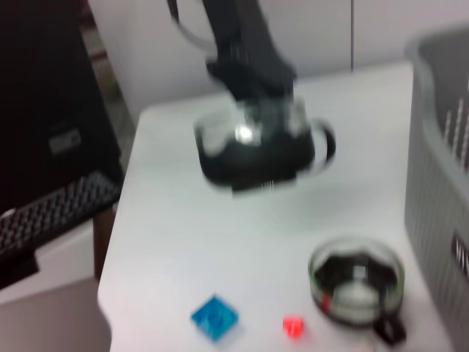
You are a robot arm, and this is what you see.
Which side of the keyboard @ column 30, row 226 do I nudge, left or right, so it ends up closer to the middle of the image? Left.
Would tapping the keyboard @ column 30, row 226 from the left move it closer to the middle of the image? Yes.
